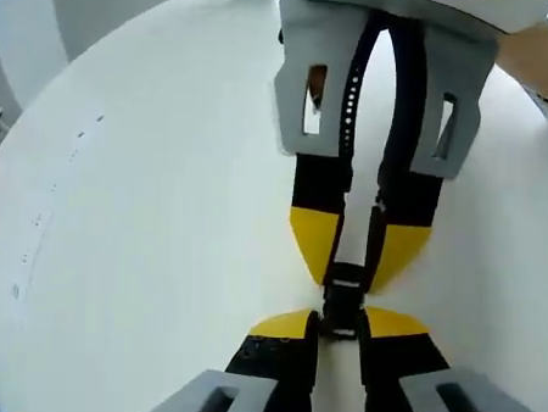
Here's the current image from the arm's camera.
### Please tell me the depth of the white table at (112, 250) as seen from the camera.
a) 232 mm
b) 165 mm
b

### Please tell me the depth of pixel (298, 15) as seen from the camera.
a) 148 mm
b) 75 mm
c) 292 mm
d) 574 mm
b

### Please tell me the depth of the black buckle at (344, 299) as seen from the camera.
a) 124 mm
b) 265 mm
a

